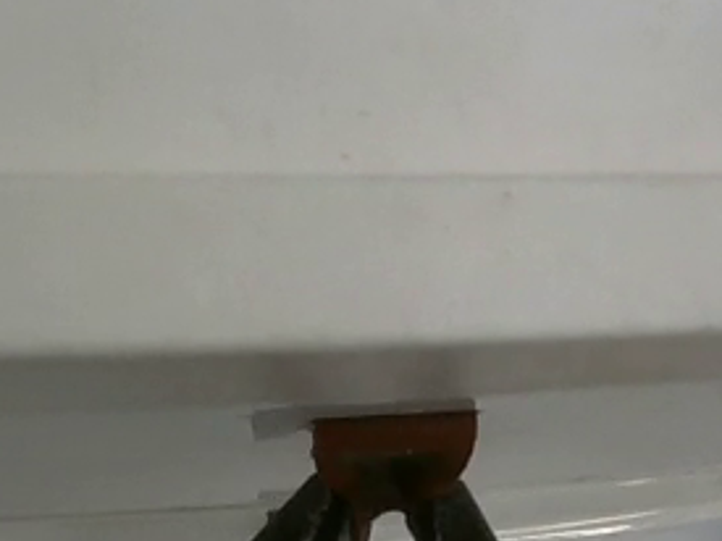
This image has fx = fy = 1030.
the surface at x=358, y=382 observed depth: 10.3 centimeters
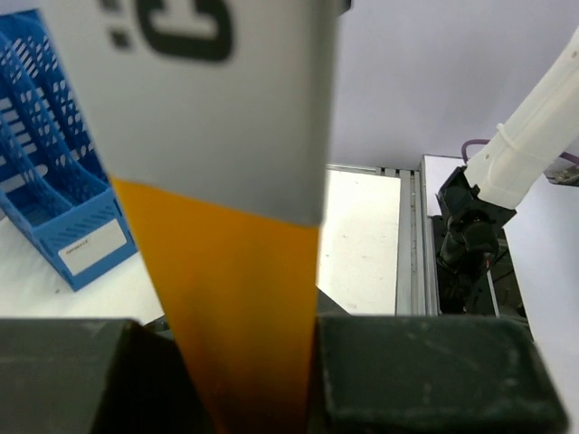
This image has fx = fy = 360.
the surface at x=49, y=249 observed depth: 46.0 centimeters
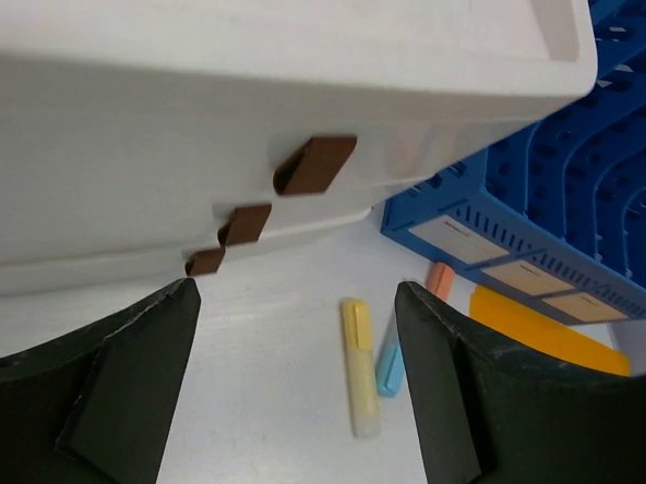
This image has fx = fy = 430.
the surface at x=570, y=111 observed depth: 42.5 centimeters
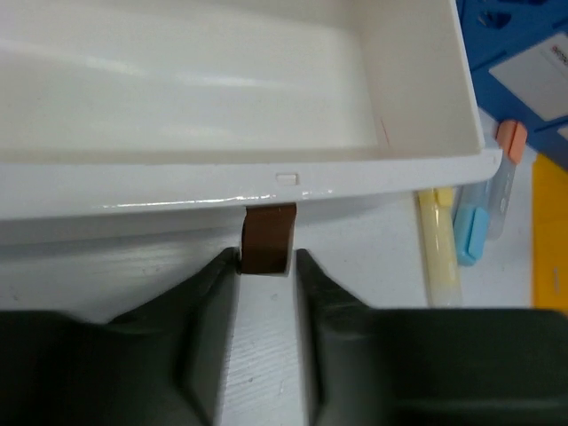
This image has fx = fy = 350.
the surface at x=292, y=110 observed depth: 21.7 centimeters
